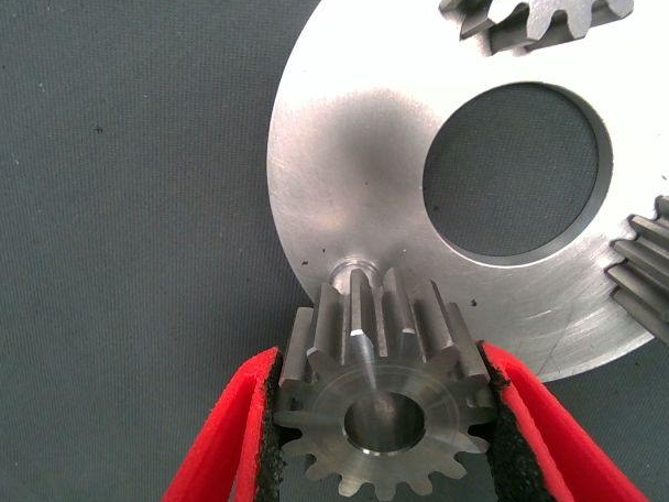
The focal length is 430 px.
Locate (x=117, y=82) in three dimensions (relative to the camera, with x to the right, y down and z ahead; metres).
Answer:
(-0.061, -0.048, 0.120)

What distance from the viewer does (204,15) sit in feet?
0.37

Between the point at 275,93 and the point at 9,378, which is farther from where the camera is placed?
the point at 9,378

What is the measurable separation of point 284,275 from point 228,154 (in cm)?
4.1

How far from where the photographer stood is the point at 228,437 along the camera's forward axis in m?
0.07

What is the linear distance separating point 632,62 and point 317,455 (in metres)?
0.12

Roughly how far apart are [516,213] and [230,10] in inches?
3.78

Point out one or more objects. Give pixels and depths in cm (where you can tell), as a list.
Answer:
- silver planetary gear [384,397]: 8.4 cm
- shiny disc [358,128]: 11.2 cm
- carrier pins [343,276]

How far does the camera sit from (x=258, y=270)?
136 millimetres

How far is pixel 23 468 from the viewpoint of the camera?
17.8 centimetres

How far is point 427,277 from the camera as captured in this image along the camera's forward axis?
0.12 m

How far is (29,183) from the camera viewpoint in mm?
133

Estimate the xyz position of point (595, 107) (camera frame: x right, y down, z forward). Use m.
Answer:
(0.066, -0.036, 0.106)

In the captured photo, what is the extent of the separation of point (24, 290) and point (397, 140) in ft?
0.45

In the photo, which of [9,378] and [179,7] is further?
[9,378]

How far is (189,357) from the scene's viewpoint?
5.96 inches

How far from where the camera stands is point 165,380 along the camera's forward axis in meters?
0.16

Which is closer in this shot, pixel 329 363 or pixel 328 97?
pixel 329 363
